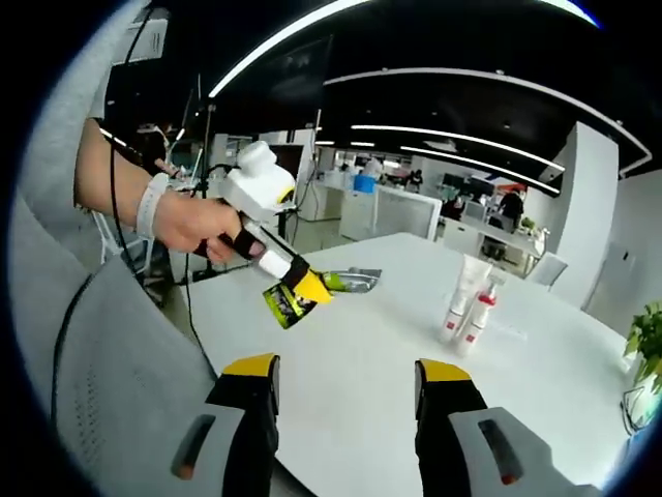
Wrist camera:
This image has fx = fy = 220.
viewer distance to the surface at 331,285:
254 mm
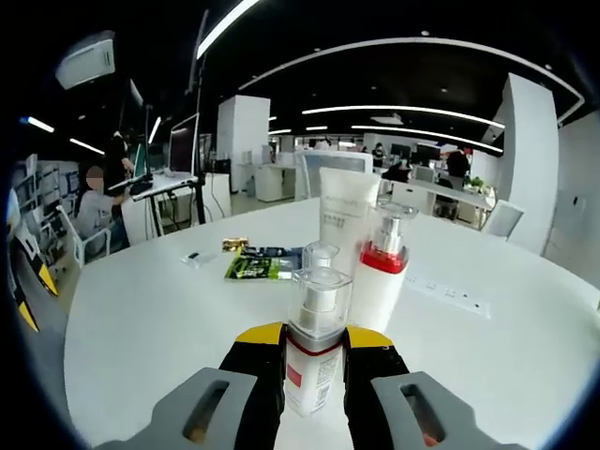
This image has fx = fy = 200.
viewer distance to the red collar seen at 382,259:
145 mm
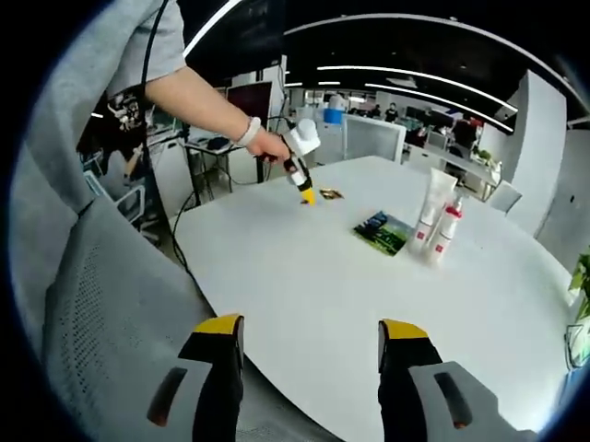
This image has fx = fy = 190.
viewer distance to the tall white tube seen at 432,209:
329 mm
